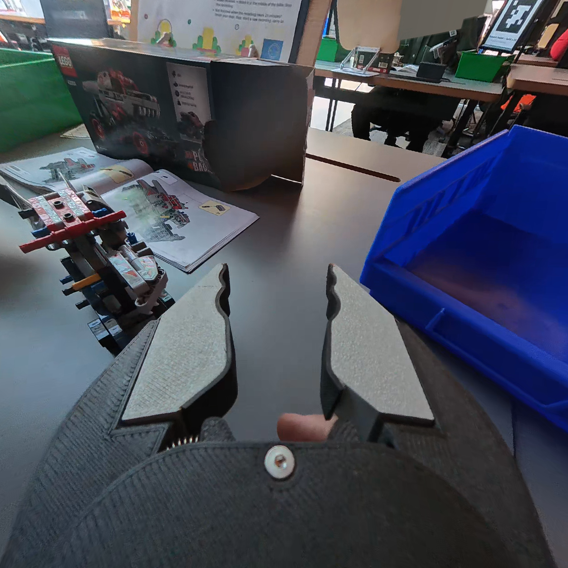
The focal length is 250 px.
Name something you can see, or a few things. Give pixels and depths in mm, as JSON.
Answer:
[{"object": "green bin", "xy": [18, 97], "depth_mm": 418}, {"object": "blue bin", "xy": [481, 266], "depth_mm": 284}, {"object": "dark lego box", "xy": [190, 113], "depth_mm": 312}]

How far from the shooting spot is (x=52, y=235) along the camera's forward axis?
139 mm

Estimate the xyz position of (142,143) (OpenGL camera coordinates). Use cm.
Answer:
(-21.1, 20.7, -37.5)

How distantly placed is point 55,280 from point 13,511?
0.584 feet

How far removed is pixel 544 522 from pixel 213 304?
212mm

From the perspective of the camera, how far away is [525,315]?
238 millimetres

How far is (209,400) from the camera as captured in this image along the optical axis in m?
0.066

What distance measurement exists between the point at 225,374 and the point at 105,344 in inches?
6.08

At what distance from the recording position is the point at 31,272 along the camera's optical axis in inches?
9.28

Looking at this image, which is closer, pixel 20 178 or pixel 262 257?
pixel 262 257

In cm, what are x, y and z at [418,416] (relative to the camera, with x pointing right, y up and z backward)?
(3.3, -3.3, -6.2)

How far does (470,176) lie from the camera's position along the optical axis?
273 mm

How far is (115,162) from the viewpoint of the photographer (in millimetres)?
402

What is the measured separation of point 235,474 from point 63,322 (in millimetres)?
231

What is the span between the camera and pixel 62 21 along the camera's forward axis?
1312 millimetres

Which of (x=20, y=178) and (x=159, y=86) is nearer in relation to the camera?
(x=159, y=86)

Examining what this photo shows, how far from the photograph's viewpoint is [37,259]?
0.248 metres

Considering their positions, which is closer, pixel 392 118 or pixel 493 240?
pixel 493 240
